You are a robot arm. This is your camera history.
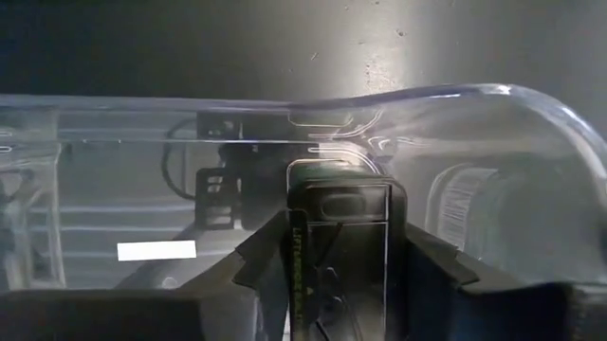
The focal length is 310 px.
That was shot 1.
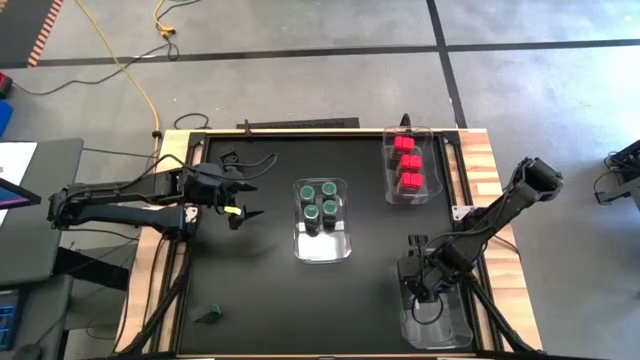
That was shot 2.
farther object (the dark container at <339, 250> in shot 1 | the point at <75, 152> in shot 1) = the point at <75, 152> in shot 1
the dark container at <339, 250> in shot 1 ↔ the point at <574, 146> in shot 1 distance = 171 millimeters
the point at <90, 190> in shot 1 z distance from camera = 153 millimeters
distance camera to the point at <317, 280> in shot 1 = 83 millimeters
